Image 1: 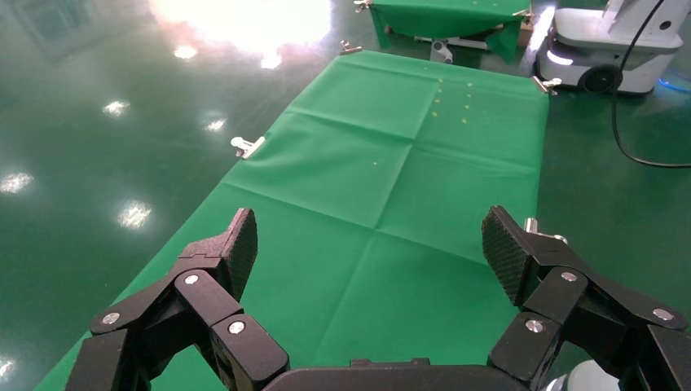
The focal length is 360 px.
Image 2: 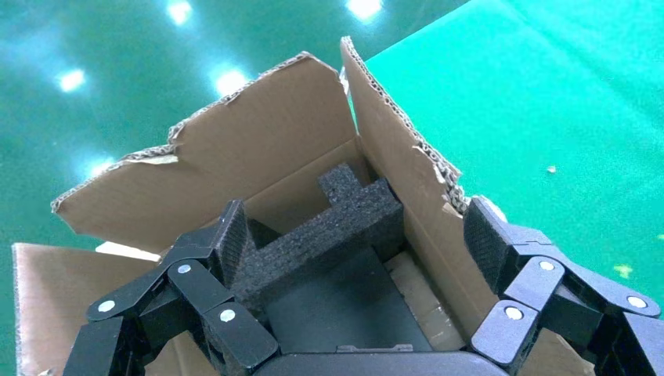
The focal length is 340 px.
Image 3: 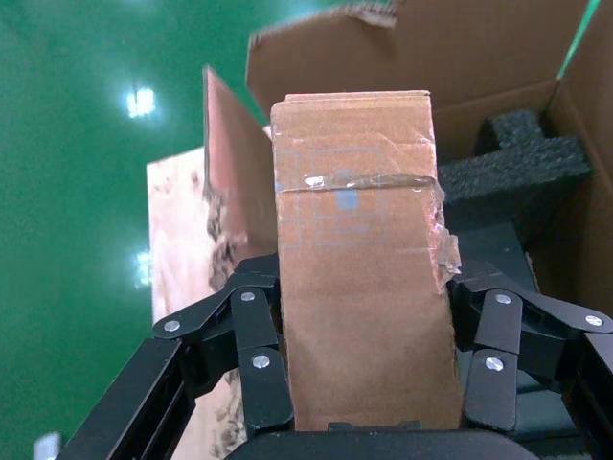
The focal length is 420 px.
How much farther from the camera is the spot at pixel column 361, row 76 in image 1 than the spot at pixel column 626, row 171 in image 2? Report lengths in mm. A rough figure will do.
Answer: 559
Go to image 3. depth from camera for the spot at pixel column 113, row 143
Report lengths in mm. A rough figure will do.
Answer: 597
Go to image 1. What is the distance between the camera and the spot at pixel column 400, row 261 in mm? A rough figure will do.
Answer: 571
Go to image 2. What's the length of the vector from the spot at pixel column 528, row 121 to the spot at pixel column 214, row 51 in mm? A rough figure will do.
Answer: 444
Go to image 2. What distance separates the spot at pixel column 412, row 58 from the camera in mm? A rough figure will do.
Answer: 440
